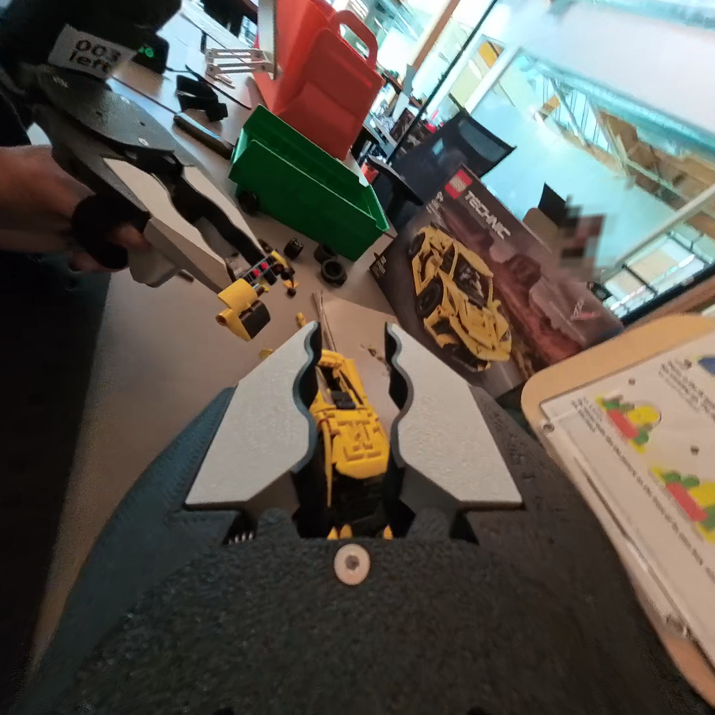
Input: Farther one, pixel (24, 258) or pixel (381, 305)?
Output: Pixel (381, 305) is further.
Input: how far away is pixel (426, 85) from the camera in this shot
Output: The camera is 447.4 centimetres from pixel (426, 85).
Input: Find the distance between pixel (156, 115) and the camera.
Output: Estimated at 53.0 centimetres.
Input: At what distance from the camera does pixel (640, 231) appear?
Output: I'd say 329.3 centimetres.
